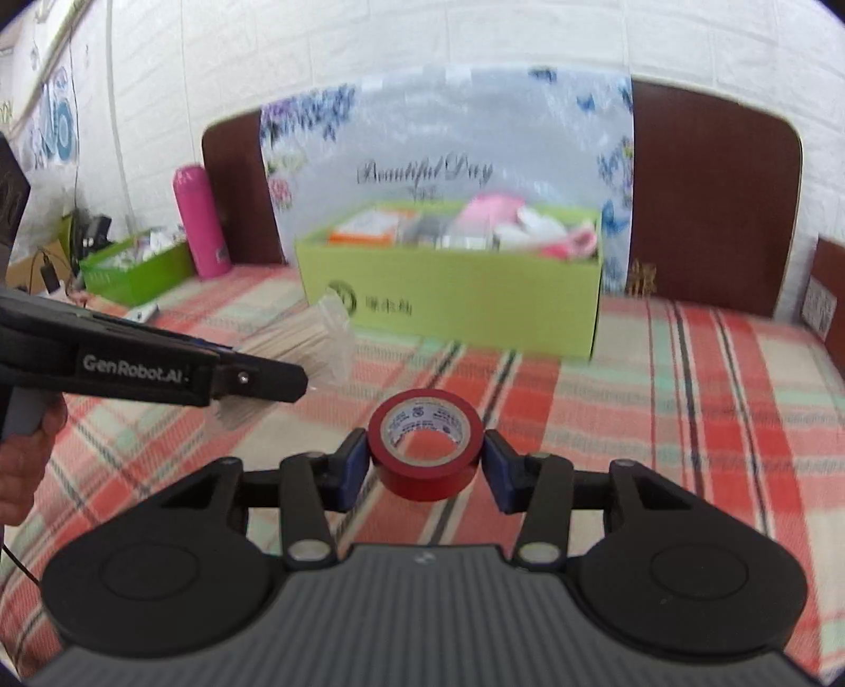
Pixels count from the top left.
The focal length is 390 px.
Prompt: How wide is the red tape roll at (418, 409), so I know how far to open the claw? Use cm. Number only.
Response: 3.7

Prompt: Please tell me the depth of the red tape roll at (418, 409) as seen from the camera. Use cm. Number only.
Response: 14.0

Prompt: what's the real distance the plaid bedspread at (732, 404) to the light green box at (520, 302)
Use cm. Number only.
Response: 19.7

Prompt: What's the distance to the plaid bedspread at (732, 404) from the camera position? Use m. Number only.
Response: 0.238

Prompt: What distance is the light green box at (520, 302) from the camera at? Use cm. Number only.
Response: 29.7

